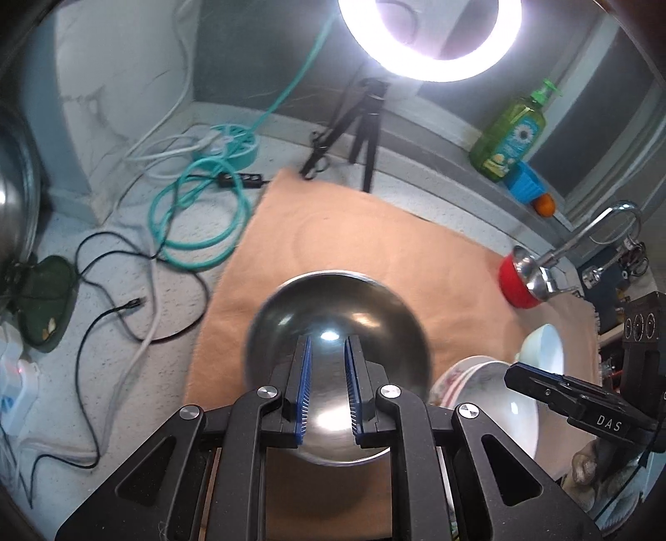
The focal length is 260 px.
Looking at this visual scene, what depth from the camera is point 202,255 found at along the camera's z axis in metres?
0.283

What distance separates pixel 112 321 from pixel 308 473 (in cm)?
26.0

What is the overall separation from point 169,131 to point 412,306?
1.597ft

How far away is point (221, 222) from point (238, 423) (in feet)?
0.977

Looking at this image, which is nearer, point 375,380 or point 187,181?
point 375,380

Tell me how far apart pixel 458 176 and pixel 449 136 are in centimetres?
11.9

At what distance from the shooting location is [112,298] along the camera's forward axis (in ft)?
0.722

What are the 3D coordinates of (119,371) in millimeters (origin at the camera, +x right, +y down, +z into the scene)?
(-221, 100, 189)

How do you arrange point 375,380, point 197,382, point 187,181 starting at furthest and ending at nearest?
point 187,181 → point 197,382 → point 375,380

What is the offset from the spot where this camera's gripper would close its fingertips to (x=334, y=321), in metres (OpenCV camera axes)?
(0.005, 0.002, 0.079)

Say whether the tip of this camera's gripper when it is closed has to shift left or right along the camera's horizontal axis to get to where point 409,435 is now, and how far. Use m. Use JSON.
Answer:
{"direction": "right", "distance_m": 0.022}

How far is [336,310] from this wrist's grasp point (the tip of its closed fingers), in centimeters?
8.1

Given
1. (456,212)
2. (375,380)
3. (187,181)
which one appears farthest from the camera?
(456,212)

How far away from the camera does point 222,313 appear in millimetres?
221

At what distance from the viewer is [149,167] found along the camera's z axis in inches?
12.57

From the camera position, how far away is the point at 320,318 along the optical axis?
0.207m

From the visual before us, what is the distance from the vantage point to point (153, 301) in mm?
238

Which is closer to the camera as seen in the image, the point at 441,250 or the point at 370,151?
the point at 370,151

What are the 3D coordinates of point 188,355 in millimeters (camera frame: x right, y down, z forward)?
(-144, 81, 225)

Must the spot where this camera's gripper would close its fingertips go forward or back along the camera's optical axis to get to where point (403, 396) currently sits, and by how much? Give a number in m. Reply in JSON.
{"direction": "back", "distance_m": 0.056}

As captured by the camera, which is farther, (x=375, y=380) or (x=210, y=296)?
(x=210, y=296)

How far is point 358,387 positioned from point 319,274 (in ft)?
0.406

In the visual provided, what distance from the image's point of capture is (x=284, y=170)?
330 mm

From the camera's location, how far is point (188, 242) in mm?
285

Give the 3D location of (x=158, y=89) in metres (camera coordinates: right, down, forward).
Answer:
(-0.273, -0.300, 0.257)

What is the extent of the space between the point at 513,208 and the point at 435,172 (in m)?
0.228

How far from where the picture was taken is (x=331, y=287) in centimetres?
20.4
